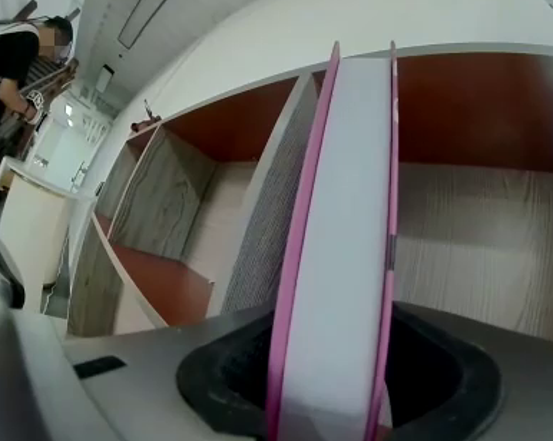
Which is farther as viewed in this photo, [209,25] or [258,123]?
[209,25]

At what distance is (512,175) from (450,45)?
0.478 feet

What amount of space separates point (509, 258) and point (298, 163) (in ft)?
0.635

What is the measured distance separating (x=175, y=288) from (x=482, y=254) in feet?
1.026

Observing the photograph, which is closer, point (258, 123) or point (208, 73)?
point (258, 123)

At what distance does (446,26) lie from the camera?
0.211m

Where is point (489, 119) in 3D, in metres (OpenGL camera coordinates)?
(0.153, 0.074, -0.098)

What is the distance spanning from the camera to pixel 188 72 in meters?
1.108

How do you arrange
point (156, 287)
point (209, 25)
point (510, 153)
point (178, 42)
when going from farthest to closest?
point (178, 42) → point (209, 25) → point (156, 287) → point (510, 153)

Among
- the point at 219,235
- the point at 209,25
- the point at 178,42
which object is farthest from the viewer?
the point at 178,42

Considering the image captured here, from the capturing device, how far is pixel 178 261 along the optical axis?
0.402 m

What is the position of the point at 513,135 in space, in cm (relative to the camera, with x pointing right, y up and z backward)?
(18.1, 6.5, -9.5)

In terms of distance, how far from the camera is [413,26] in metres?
0.256

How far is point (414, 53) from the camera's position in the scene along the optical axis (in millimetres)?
92

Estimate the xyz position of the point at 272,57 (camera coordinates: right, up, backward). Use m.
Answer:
(-0.034, 0.439, -0.509)

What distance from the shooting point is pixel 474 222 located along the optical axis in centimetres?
14.2

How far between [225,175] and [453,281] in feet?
1.249

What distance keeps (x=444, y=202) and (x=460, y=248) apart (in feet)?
0.156

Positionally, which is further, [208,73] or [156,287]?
[208,73]

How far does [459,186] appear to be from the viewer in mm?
158

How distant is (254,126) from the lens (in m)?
0.255

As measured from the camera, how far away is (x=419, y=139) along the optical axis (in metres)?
0.158

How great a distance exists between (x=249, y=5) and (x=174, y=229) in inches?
73.33
